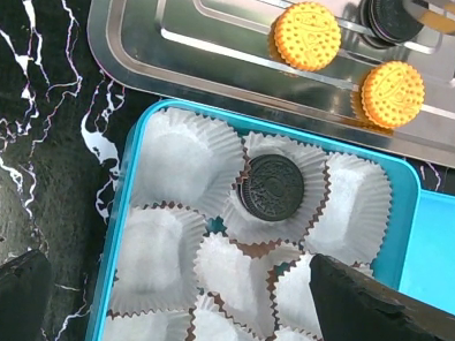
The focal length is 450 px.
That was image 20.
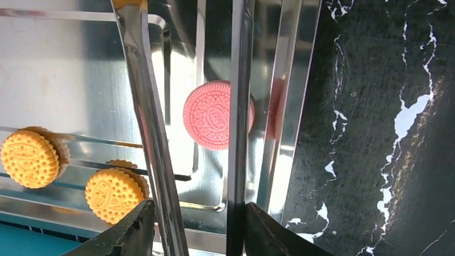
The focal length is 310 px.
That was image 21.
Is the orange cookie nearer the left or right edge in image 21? left
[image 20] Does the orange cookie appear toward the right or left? right
